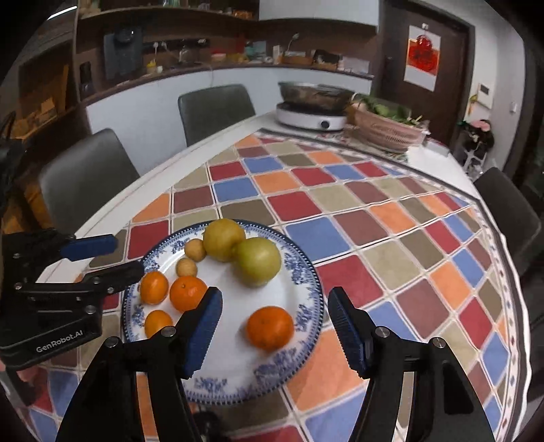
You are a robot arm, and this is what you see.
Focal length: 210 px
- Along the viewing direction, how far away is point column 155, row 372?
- around 5.1 cm
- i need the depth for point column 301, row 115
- around 56.3 cm
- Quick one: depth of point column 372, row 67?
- around 127.4 cm
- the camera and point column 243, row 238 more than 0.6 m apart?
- no
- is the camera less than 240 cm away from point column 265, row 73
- yes
